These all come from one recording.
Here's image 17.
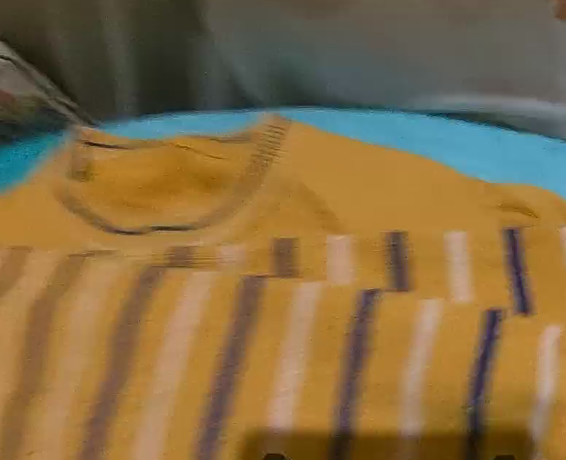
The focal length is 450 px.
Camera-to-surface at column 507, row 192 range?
The surface at column 507, row 192 sits about 16.3 centimetres away.

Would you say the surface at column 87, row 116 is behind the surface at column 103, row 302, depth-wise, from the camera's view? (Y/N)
Y

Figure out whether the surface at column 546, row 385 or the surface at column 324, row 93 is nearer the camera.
Should be the surface at column 546, row 385.

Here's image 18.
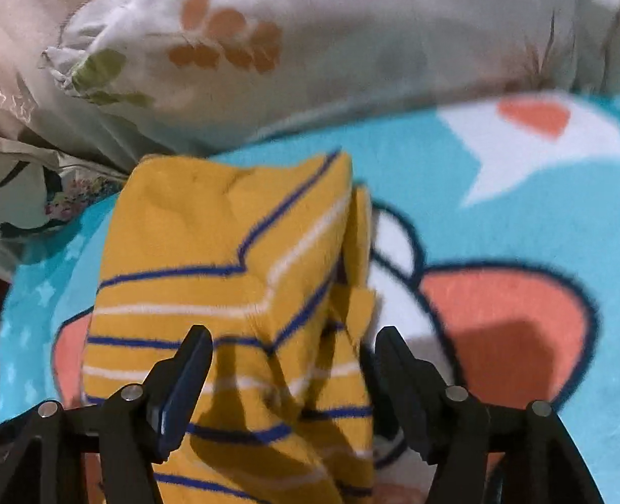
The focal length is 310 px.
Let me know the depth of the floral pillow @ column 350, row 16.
Somewhere near 14.3 centimetres.

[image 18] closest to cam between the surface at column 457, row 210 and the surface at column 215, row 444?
The surface at column 215, row 444.

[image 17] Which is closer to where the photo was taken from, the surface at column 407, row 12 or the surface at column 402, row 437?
It looks like the surface at column 402, row 437 is nearer.

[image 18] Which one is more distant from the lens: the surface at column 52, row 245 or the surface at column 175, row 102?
Looks like the surface at column 52, row 245.

